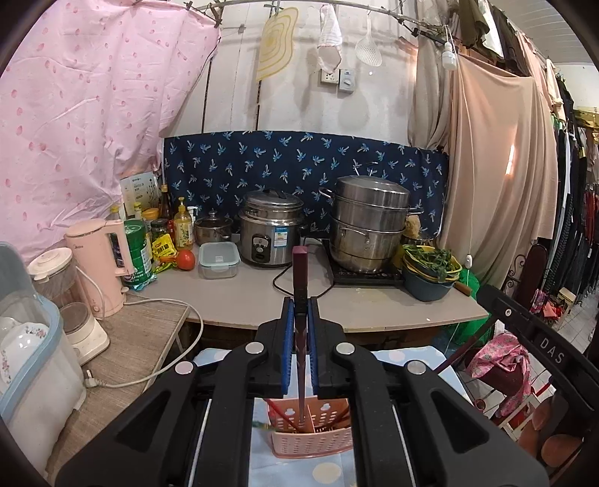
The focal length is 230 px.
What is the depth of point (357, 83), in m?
0.959
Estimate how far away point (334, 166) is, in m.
1.006
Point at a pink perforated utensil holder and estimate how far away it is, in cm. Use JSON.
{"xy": [313, 440], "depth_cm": 24.4}
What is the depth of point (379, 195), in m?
0.688
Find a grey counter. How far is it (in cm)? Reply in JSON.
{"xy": [243, 296], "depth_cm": 69.3}
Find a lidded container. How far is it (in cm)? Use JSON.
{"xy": [219, 260], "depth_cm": 75.4}
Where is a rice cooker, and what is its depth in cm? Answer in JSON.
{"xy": [271, 229], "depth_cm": 80.2}
